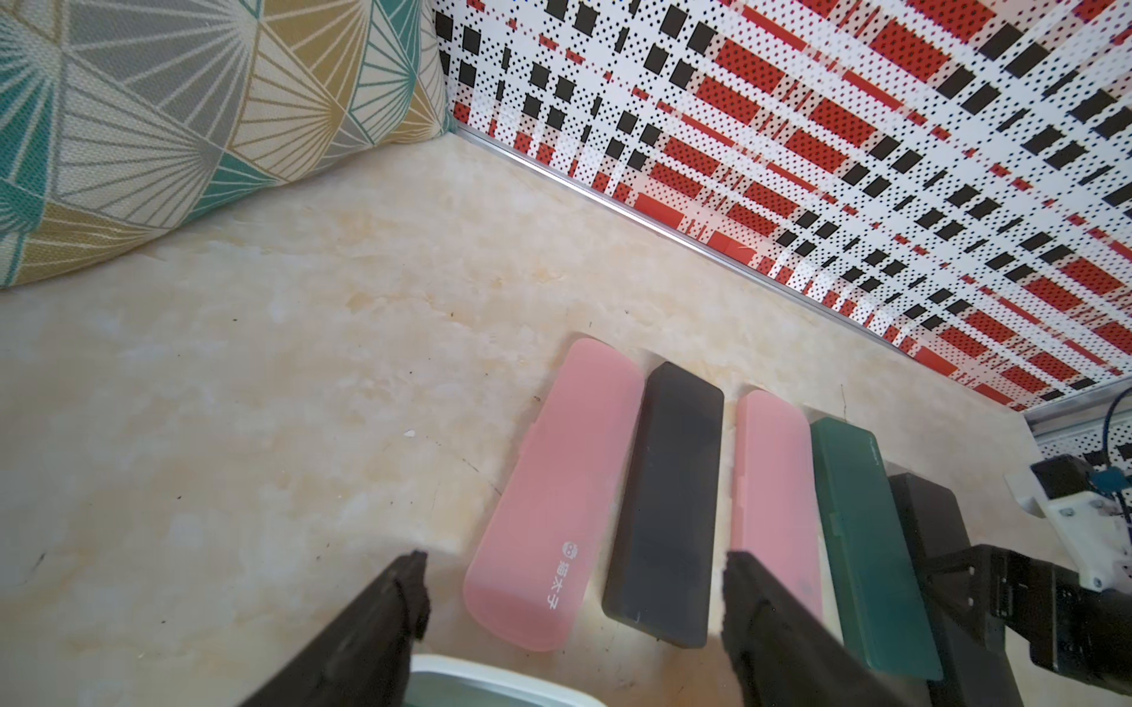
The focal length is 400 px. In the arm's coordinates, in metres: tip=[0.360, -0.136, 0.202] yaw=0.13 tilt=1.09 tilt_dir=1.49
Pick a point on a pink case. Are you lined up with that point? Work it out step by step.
Pink case: at (532, 563)
Where the gripper would land if it went straight down: (463, 606)
Offset right in the image ~ 0.038 m
Offset up in the image ~ 0.021 m
Image right, in the arm's axes = (cos(yaw), sin(yaw)) = (cos(0.13), sin(0.13)) = (0.992, 0.130)
Image up, in the arm's axes = (-sin(yaw), cos(yaw)) = (-0.130, 0.992)
Move = offset right * image right + offset up * image up = 0.038 * (0.992, 0.130) + 0.021 * (-0.130, 0.992) = (0.035, 0.026) m
New position = tip + move = (0.360, -0.136) + (0.035, 0.026) = (0.395, -0.110) m
Distance to move = sqrt(0.035**2 + 0.026**2) = 0.044 m
Lined up (within 0.02 m)? 0.044 >= 0.02, so no
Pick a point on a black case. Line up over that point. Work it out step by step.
Black case: at (658, 585)
Where the gripper would land if it went straight down: (463, 606)
Offset right in the image ~ 0.122 m
Offset up in the image ~ 0.011 m
Image right, in the arm's axes = (cos(yaw), sin(yaw)) = (cos(0.13), sin(0.13)) = (0.992, 0.130)
Image up, in the arm's axes = (-sin(yaw), cos(yaw)) = (-0.130, 0.992)
Move = offset right * image right + offset up * image up = 0.122 * (0.992, 0.130) + 0.011 * (-0.130, 0.992) = (0.120, 0.027) m
New position = tip + move = (0.360, -0.136) + (0.120, 0.027) = (0.480, -0.109) m
Distance to move = sqrt(0.120**2 + 0.027**2) = 0.123 m
Lined up to begin with (within 0.02 m)? 0.123 >= 0.02, so no
